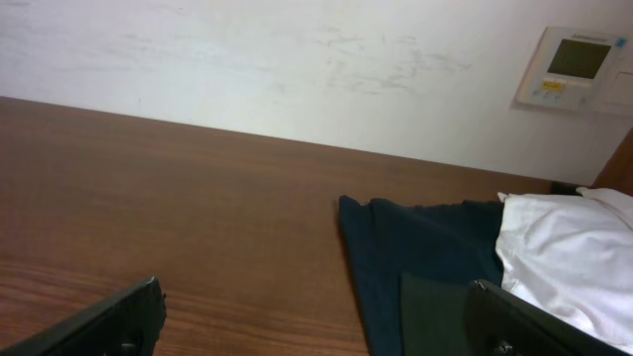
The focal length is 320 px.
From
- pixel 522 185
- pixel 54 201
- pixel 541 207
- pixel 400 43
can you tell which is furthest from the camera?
pixel 522 185

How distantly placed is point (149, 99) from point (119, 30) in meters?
0.126

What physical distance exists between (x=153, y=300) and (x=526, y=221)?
1.589ft

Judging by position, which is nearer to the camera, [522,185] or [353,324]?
[353,324]

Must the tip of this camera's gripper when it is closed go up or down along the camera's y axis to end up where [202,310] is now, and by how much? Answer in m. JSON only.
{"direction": "down", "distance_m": 0.083}

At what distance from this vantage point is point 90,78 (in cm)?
60.2

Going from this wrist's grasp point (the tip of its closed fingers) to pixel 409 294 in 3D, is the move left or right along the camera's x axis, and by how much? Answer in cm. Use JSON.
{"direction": "right", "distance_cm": 9.6}

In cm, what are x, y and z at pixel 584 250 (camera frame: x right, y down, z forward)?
(31.3, 8.6, 36.8)

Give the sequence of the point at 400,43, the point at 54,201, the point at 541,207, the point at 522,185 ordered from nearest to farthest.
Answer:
the point at 54,201
the point at 541,207
the point at 400,43
the point at 522,185

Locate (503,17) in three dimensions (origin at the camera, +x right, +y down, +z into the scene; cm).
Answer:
(31.5, -26.4, 52.6)

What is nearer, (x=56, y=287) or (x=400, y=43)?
(x=56, y=287)

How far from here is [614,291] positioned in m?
0.311

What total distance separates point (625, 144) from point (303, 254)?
2.260 feet

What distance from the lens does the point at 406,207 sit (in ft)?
1.541

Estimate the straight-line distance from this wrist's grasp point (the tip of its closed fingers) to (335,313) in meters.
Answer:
0.223

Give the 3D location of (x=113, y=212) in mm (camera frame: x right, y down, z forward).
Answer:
(-241, 42, 383)

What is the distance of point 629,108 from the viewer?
584mm

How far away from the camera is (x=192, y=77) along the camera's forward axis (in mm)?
595

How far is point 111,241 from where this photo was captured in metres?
0.339

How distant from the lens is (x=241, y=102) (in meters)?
0.614

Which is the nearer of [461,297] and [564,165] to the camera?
[461,297]

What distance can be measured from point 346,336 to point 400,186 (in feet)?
1.016

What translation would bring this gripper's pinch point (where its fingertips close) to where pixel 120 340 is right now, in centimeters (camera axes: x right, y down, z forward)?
(-4.5, 0.4, -2.0)

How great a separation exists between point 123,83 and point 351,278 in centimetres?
55.9

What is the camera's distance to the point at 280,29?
552mm

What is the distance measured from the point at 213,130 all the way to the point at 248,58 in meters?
0.155

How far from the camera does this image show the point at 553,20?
1.720ft
